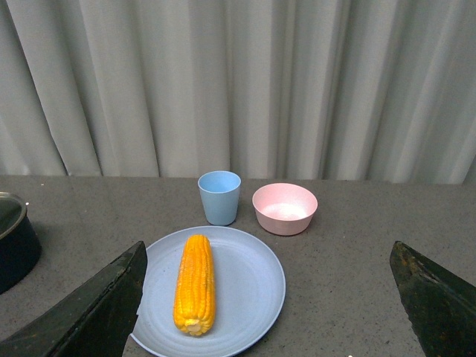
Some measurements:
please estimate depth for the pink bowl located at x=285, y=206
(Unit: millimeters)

594 mm.

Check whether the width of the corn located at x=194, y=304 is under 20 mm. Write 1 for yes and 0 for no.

0

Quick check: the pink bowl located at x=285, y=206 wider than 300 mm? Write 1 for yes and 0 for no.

0

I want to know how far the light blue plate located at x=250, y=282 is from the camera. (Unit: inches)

17.0 in.

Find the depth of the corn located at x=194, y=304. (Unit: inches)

13.8 in.

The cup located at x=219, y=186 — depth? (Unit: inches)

22.4 in.

